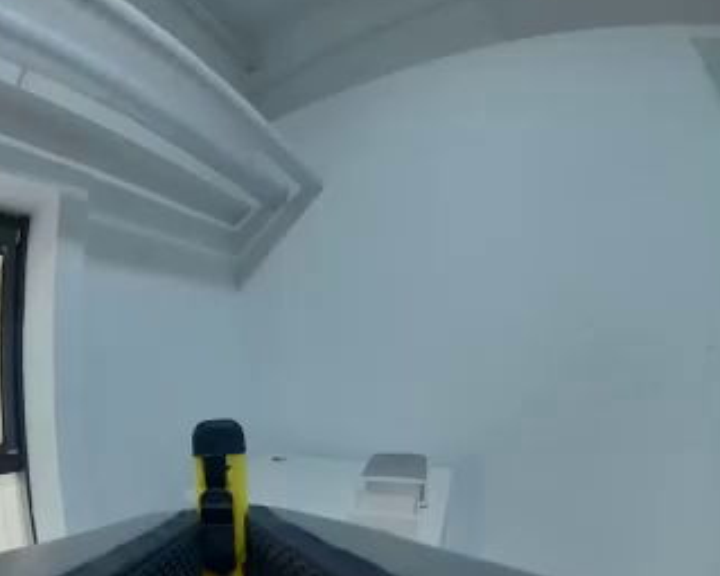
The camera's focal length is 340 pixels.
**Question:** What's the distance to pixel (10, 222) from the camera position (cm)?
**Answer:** Somewhere near 77.2 cm.

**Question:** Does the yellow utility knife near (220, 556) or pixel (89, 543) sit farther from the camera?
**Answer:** The yellow utility knife near (220, 556) is the more distant one.

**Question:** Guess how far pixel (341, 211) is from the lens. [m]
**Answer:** It's roughly 1.596 m from the lens.

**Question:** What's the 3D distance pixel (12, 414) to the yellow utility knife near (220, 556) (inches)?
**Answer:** The distance is about 48.6 in.

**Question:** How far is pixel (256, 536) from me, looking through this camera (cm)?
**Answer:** 8.3 cm.

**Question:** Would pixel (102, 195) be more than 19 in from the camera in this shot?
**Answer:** yes

